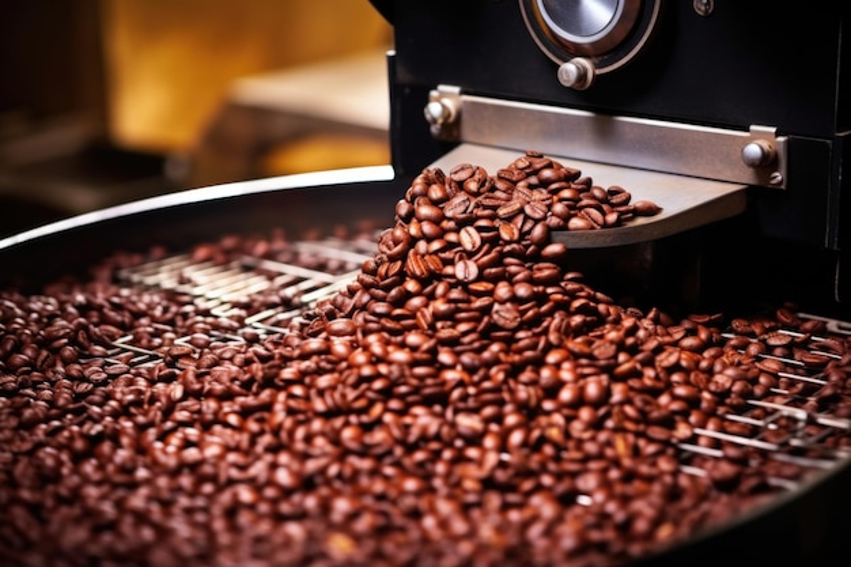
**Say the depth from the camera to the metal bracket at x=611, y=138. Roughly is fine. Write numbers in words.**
Seventy-nine centimetres

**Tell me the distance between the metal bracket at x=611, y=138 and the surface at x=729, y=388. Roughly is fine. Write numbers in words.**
Thirteen centimetres

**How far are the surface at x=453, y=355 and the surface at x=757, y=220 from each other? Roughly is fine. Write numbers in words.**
Fifteen centimetres

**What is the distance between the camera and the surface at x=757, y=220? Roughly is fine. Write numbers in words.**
Seventy-seven centimetres

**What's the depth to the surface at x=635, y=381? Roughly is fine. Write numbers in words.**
Seventy-one centimetres

